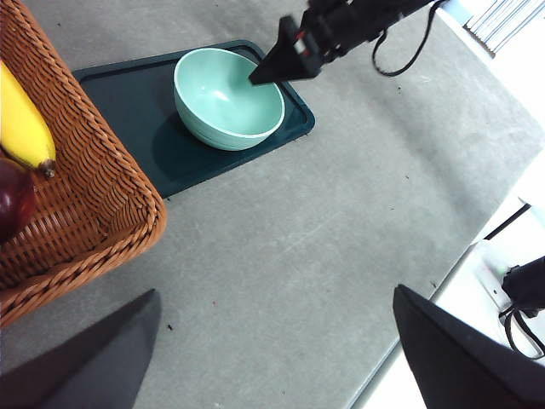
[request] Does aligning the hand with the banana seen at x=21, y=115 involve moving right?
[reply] no
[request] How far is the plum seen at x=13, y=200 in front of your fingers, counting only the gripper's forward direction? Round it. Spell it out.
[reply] fourteen centimetres
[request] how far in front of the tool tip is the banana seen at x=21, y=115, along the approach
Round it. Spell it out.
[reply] twenty centimetres
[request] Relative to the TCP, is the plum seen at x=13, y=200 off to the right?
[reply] no
